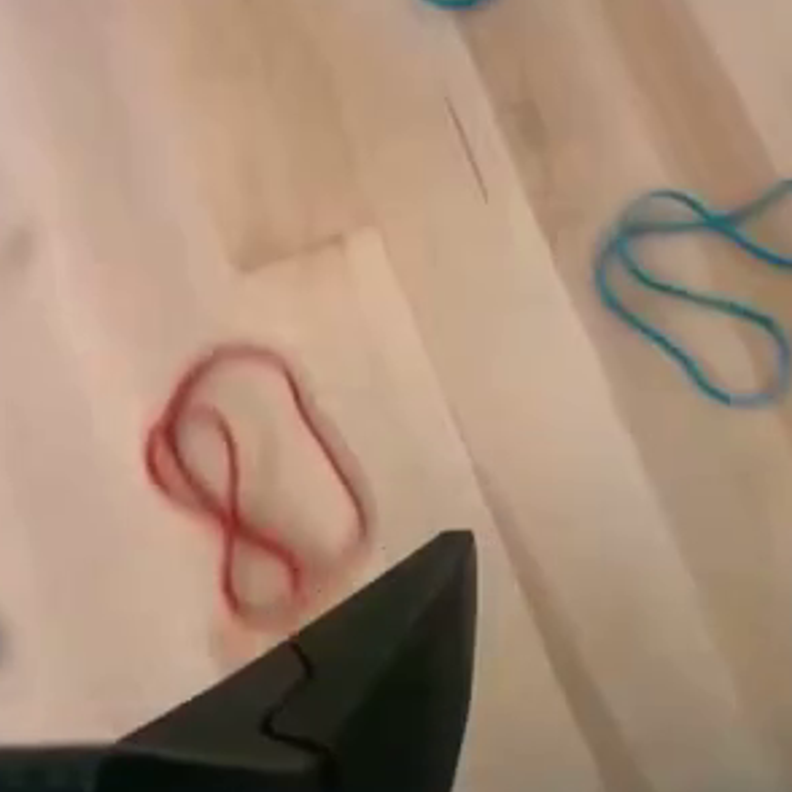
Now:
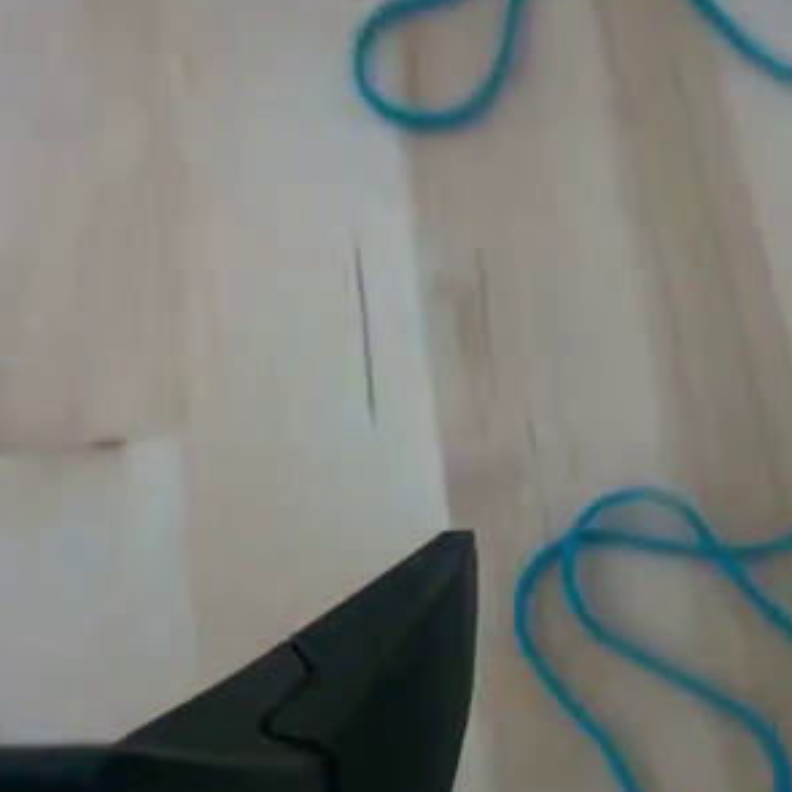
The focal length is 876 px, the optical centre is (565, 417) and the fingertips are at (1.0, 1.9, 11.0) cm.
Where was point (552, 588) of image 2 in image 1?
[615, 265]
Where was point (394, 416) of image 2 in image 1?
[497, 194]
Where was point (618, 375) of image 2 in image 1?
[625, 129]
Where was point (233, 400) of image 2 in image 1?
[398, 201]
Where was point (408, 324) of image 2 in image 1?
[490, 134]
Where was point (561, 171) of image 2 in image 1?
[558, 10]
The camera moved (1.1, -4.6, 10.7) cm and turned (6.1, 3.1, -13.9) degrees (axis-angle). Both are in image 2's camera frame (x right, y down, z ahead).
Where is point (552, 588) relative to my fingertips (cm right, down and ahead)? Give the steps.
In image 1: (615, 265)
Lens distortion: small
Without the rotation = (615, 265) rotated by (-6.1, -3.1, 13.9) degrees = (591, 370)
Shift in y = 370 - 588 = -218 px
Pixels from centre = 370 - 417 = -47 px
Depth = (focal length · move down - pixels from centre · move ahead) / shift = (876 · (-4.6) - (-47) · 10.7) / (-218) = (-4029.6 - (-502.9)) / (-218) = -3526.7 / (-218) = 16.2 cm
Right of the camera = (x - centre x) · depth / focal length = (552 - 565) · 16.2 / 876 = -0.2 cm
Down from the camera = (y - centre y) · depth / focal length = (588 - 417) · 16.2 / 876 = 3.2 cm
Offset = (right, down, depth) - fingertips = (-0.2, 3.2, 16.2) - (1.0, 1.9, 11.0) = (-1.2, 1.3, 5.2) cm
Between the fingers? no
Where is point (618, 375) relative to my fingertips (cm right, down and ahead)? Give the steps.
In image 1: (625, 129)
Lens distortion: small
Without the rotation = (625, 129) rotated by (-6.1, -3.1, 13.9) degrees = (631, 246)
Shift in y = 246 - 375 = -129 px
Pixels from centre = 246 - 417 = -171 px
Depth = (focal length · move down - pixels from centre · move ahead) / shift = (876 · (-4.6) - (-171) · 10.7) / (-129) = (-4029.6 - (-1829.7)) / (-129) = -2199.9 / (-129) = 17.1 cm
Right of the camera = (x - centre x) · depth / focal length = (618 - 565) · 17.1 / 876 = 1.0 cm
Down from the camera = (y - centre y) · depth / focal length = (375 - 417) · 17.1 / 876 = -0.8 cm
Offset = (right, down, depth) - fingertips = (1.0, -0.8, 17.1) - (1.0, 1.9, 11.0) = (0.0, -2.7, 6.1) cm
Between the fingers? no
